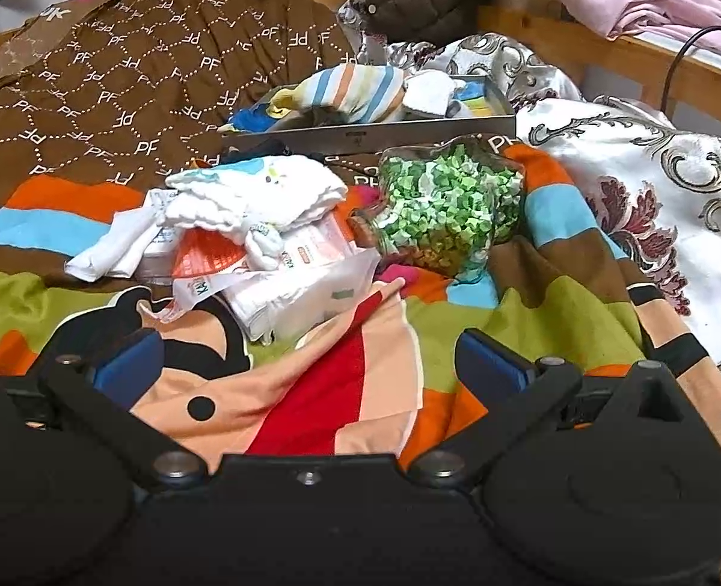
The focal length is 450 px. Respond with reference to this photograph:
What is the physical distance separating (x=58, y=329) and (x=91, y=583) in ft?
1.219

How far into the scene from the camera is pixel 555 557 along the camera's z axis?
0.139ft

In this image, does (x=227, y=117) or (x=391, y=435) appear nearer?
(x=391, y=435)

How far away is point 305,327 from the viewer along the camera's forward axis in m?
0.352

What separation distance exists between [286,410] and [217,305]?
12.8 cm

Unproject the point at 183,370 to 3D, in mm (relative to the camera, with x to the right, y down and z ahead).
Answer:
(-132, 61, 314)

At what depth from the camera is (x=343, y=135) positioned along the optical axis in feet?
1.811

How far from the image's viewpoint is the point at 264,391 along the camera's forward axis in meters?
0.295

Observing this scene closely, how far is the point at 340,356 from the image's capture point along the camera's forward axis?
0.326m

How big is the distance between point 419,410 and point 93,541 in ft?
0.869

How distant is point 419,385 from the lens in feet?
1.002

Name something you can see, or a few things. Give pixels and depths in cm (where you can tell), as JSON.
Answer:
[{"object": "folded white sock", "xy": [103, 248]}, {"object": "white frilled cloth", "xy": [254, 198]}, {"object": "striped sock", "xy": [356, 89]}, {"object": "wooden bed rail", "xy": [674, 69]}, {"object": "grey tray", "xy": [374, 129], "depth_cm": 54.0}]

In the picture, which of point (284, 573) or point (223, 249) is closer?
point (284, 573)

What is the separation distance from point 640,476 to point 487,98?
28.82 inches

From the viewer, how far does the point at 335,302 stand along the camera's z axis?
0.350 metres

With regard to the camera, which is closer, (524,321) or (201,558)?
(201,558)

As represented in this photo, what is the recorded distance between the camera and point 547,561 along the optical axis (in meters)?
0.042

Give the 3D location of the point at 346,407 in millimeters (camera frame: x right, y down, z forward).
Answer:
(-9, 77, 293)
